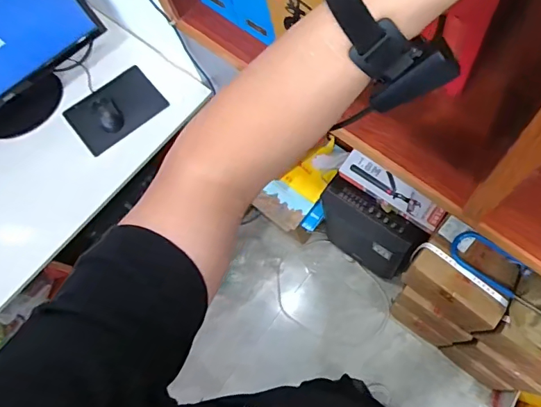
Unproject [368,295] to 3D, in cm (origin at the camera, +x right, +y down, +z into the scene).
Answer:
(37.9, 34.4, 165.6)

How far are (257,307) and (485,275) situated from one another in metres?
1.053

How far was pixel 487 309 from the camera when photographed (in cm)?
90.8

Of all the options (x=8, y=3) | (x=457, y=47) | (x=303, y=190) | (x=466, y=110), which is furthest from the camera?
(x=303, y=190)

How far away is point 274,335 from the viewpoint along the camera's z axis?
5.976 ft

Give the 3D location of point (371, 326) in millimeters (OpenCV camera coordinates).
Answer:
(394, 463, 1664)

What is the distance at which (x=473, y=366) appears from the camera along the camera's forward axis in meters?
1.323

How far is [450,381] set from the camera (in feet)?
4.933

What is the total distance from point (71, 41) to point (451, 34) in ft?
3.260

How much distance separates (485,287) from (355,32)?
80.9 cm

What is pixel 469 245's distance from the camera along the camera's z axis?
0.963 meters

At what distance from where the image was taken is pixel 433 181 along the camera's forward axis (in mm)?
687

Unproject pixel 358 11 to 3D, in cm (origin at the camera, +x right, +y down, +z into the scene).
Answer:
(5.8, -12.4, 27.9)

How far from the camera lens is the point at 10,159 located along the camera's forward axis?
4.504ft

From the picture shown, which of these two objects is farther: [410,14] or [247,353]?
[247,353]

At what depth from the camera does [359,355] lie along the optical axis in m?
1.661

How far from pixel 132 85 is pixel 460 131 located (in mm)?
793

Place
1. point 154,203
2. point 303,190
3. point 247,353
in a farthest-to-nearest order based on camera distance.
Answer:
point 247,353 > point 303,190 > point 154,203

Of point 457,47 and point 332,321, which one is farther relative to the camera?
point 332,321

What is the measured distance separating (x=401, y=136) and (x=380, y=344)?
1123 millimetres

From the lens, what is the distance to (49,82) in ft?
4.185

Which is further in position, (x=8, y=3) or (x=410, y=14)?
(x=8, y=3)

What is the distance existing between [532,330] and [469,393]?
76.8 cm
